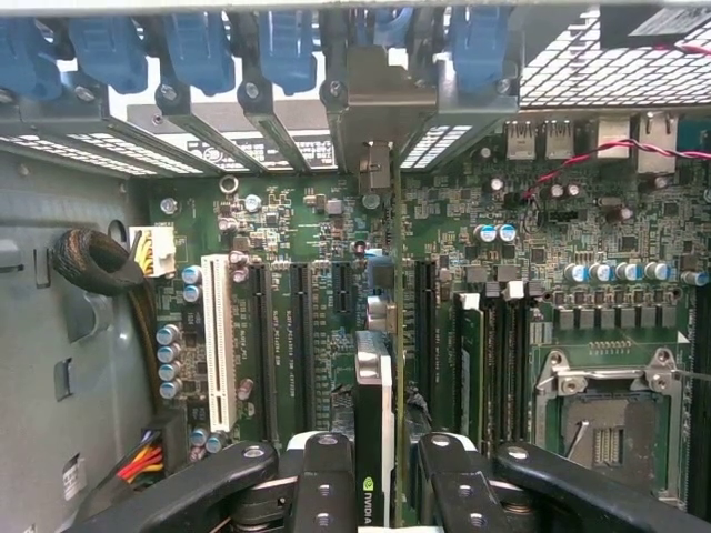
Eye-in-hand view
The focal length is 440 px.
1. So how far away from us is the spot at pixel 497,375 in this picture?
~221 millimetres.
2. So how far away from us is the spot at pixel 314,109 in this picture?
~114 millimetres.
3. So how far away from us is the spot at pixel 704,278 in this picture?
~216 millimetres.
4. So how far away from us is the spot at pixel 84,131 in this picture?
~116 millimetres.
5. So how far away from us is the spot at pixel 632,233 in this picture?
~218 millimetres.
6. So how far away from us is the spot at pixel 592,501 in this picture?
~79 millimetres.
